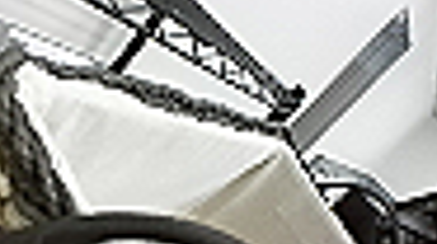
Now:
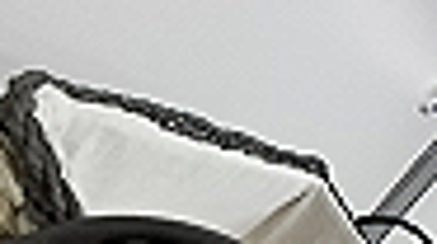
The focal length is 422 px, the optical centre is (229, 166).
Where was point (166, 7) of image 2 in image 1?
out of view
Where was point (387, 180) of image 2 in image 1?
[348, 47]
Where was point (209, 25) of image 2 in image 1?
out of view
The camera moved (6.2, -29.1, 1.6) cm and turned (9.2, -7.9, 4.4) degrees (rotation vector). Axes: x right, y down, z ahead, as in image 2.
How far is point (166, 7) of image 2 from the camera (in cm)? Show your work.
In image 1: out of view, so can't triangulate
Estimated depth ~ 53.8 cm
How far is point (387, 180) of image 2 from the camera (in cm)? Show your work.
In image 1: (348, 47)
Lens distortion: small
With the camera's turn undone = (348, 47) rotated by (-9.2, 7.9, -4.4) degrees = (401, 103)
Parallax in y = 103 - 180 = -77 px
Pixels from centre = 103 - 166 = -63 px
Depth = (focal length * move down - pixels from centre * move ahead) / parallax = (422 * (-29.1) - (-63) * 1.6) / (-77) = (-12280.2 - (-100.8)) / (-77) = -12179.4 / (-77) = 158.2 cm
